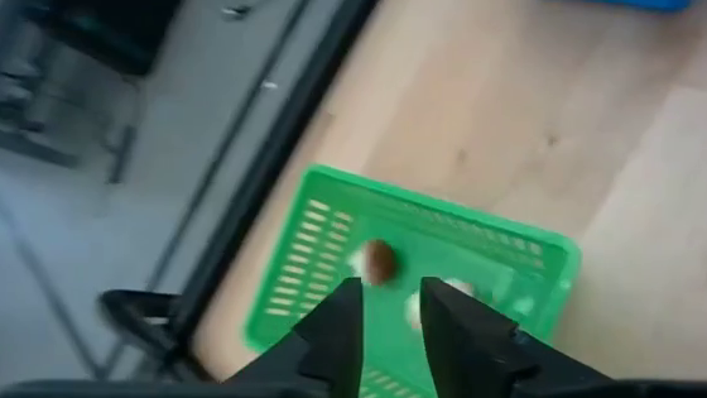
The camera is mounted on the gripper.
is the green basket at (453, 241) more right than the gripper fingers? yes
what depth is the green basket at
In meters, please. It's about 0.24 m away.
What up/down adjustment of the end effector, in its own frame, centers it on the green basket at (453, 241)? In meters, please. It's 0.03 m down in the gripper's frame.
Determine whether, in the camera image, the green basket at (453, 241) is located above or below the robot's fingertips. In the camera image, the green basket at (453, 241) is above the robot's fingertips.
